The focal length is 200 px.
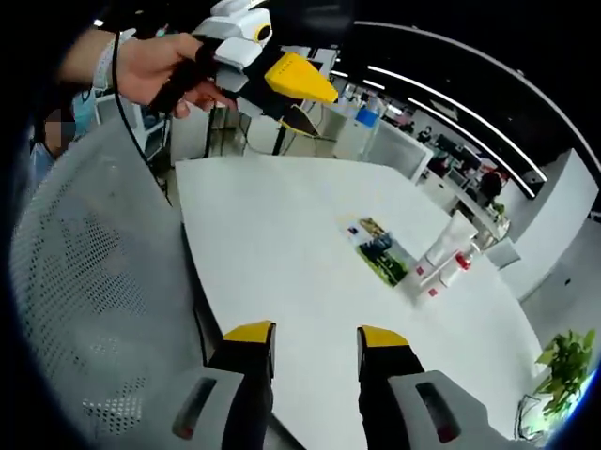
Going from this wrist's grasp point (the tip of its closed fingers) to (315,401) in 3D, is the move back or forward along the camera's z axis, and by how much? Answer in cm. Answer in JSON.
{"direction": "forward", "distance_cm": 4.8}

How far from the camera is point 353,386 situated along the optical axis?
0.663 ft

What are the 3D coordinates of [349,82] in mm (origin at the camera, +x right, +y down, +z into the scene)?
(1064, -4393, 4399)

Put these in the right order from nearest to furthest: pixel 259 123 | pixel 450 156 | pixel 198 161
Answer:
1. pixel 198 161
2. pixel 259 123
3. pixel 450 156

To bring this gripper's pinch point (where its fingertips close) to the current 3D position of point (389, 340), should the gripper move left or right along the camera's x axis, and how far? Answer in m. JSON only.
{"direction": "right", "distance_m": 0.027}

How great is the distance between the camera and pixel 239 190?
0.413 m

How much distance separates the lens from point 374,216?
544 millimetres

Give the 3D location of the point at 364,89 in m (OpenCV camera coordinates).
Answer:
(1.457, -4.069, 4.336)

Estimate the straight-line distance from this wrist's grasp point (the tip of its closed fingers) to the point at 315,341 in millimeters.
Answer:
142

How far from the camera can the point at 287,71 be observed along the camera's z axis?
0.095 m

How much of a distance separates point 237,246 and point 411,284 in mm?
337

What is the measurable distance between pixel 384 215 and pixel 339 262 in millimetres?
293

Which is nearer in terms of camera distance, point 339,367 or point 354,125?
point 339,367

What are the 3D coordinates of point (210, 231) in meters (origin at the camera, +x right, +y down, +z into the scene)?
(-0.173, -0.006, 0.307)

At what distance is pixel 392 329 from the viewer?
0.951 feet

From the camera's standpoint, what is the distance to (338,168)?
72.0 centimetres

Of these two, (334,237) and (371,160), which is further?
(371,160)

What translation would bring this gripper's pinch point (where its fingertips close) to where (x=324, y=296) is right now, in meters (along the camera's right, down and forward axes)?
(0.007, 0.041, 0.170)

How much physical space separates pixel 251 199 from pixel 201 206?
0.359ft

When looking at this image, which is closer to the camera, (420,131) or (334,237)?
(334,237)

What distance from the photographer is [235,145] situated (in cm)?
195.3

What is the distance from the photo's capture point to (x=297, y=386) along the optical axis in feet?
0.607

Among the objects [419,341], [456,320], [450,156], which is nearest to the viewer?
[419,341]

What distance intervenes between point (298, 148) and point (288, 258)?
2.815 meters

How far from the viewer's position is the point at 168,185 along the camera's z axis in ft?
4.371

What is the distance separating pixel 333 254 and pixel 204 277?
23.3 cm
